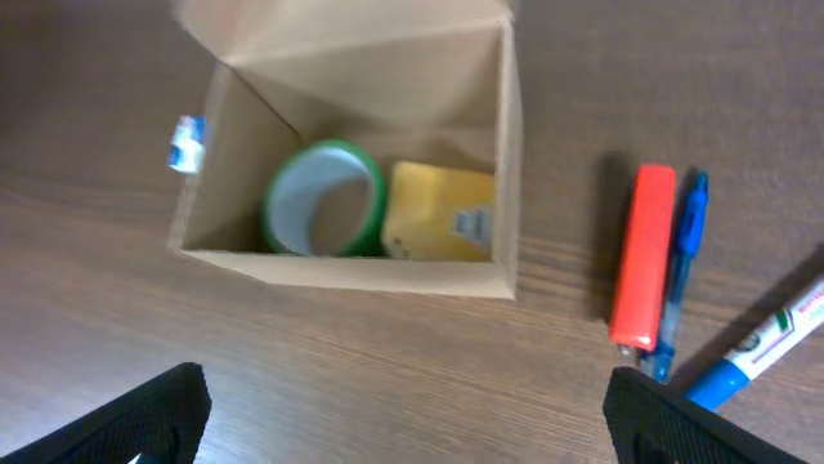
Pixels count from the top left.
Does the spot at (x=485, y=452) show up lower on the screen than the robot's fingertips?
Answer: yes
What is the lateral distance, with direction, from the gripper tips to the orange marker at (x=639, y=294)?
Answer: right 0.125 m
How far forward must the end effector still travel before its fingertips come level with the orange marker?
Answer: 0.120 m
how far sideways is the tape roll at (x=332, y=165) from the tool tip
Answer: left 0.058 m
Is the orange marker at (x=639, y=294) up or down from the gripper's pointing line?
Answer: down
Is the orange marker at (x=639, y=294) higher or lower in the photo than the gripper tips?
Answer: higher
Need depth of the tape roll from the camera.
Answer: 0.314 m
